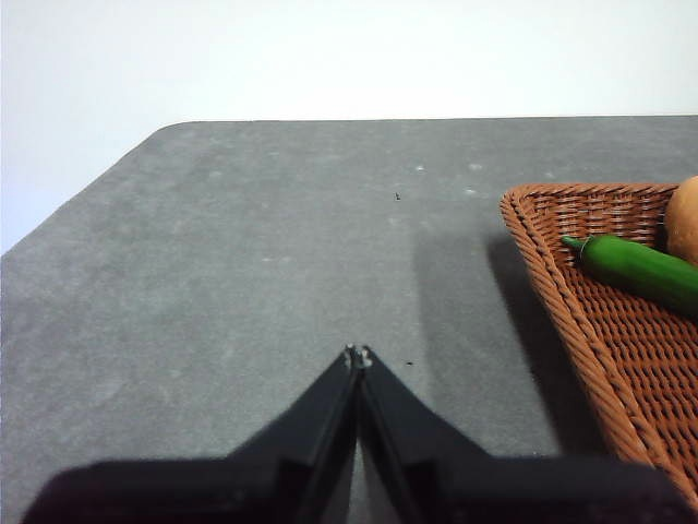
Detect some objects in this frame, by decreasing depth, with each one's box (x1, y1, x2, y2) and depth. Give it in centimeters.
green cucumber: [562, 235, 698, 320]; 32.3 cm
brown wicker basket: [501, 183, 698, 511]; 28.4 cm

